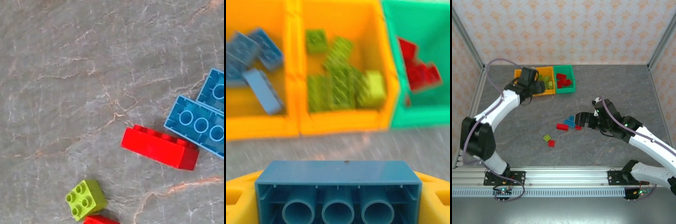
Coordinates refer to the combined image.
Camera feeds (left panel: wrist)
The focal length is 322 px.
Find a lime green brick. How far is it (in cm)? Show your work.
Position in the image: (86, 199)
Edge pixels: (69, 207), (101, 190)
Span in the image = sqrt((101 - 69)^2 + (207 - 190)^2) = 36 px
Physical span: about 3.8 cm
Distance = focal length * physical span / span in the image = 322 * 3.8 / 36 = 34.0 cm
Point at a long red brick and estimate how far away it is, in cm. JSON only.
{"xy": [159, 147], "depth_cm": 27.7}
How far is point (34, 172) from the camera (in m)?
0.401
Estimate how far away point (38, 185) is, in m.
0.394
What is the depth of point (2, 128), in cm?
44.8
